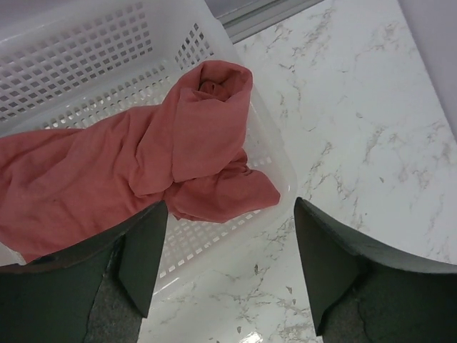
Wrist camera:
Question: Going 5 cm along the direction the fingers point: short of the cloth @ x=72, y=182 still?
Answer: yes

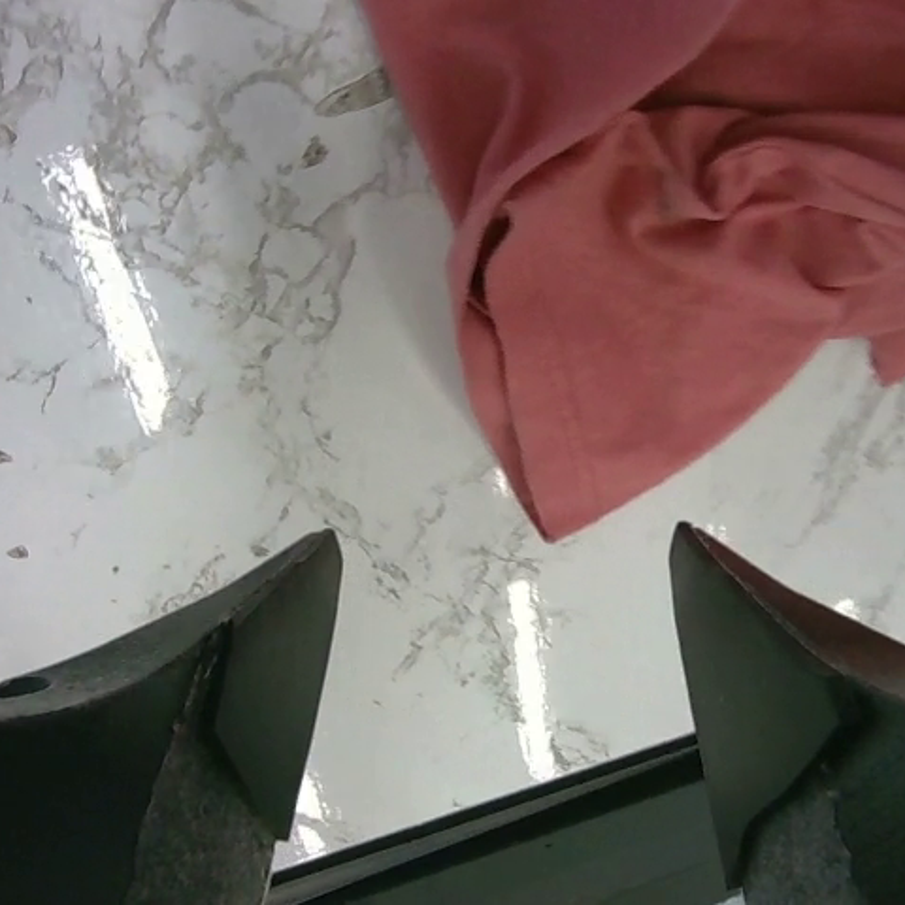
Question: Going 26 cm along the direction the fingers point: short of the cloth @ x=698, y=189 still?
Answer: no

